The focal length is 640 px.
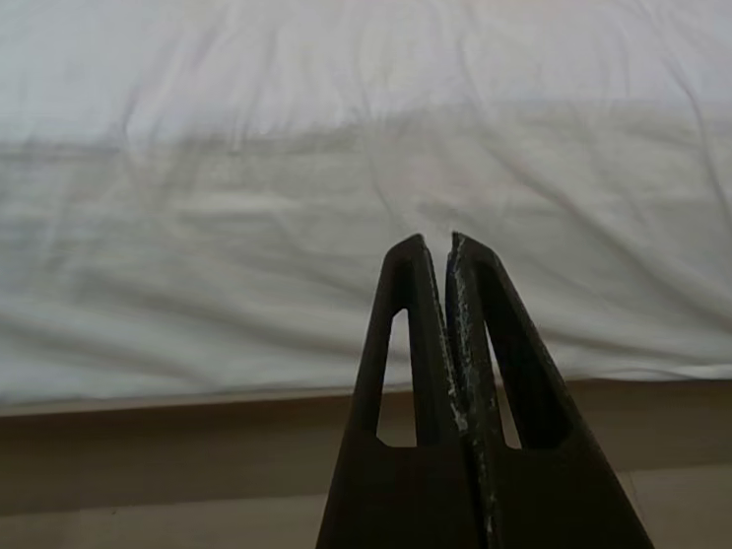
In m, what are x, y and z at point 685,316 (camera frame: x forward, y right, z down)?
(0.473, 0.243, 0.032)

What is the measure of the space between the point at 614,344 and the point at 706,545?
0.427m

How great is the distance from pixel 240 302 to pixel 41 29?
22.7 centimetres

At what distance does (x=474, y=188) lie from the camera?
41.5cm

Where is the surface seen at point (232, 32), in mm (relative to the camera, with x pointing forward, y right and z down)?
(442, -91, -165)

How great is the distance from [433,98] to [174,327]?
0.828ft

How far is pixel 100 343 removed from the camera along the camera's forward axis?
19.44 inches

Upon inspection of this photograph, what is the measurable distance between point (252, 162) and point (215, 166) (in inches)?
0.96

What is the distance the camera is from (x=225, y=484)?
0.792 meters

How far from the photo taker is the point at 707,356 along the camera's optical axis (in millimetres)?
506

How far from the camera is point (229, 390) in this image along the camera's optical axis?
0.519 metres

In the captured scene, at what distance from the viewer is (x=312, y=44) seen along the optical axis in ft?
1.394

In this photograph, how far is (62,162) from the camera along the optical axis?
1.363ft

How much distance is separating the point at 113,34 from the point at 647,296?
0.417 metres

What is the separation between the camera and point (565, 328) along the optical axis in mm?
479

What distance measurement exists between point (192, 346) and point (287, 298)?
0.090 metres

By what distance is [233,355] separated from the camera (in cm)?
50.0

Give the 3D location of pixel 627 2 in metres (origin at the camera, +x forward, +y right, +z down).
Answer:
(0.445, 0.185, -0.193)
